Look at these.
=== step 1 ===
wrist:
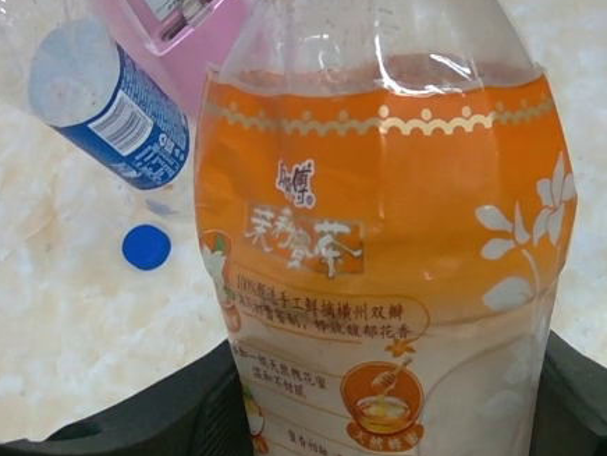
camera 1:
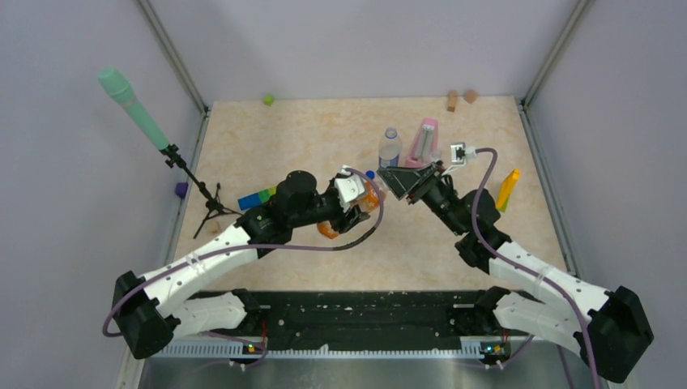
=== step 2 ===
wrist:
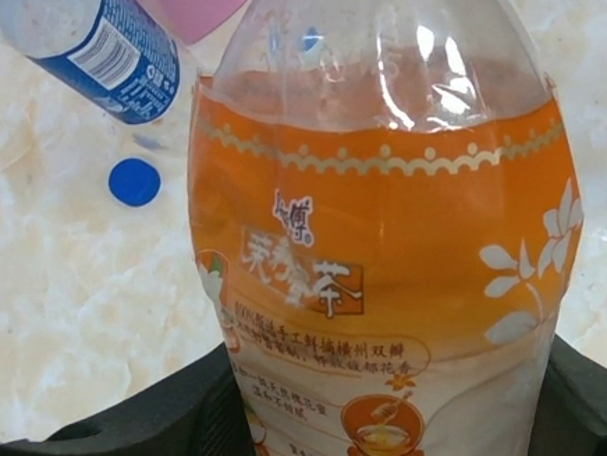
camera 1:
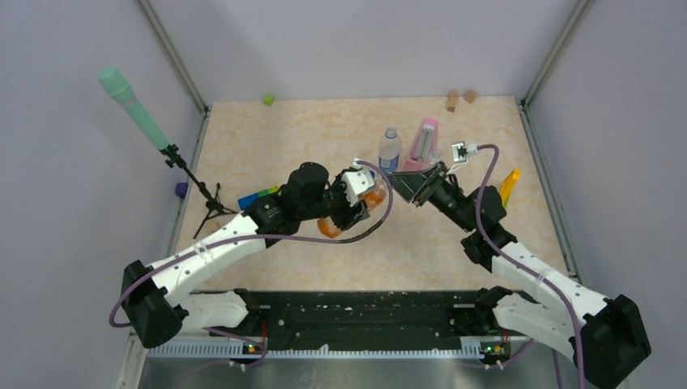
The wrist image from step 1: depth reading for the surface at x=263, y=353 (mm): 92
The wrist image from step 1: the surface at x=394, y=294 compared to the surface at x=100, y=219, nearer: surface at x=394, y=294
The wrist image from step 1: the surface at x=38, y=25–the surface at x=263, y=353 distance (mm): 232
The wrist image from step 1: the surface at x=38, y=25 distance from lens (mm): 272
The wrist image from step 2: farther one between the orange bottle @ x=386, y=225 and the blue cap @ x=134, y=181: blue cap
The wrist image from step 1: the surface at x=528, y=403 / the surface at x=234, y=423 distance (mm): 48
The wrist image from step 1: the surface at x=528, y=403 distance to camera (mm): 97
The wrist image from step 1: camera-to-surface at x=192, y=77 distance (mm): 434
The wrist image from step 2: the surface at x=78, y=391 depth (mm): 394
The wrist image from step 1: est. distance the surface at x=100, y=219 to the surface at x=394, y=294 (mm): 412
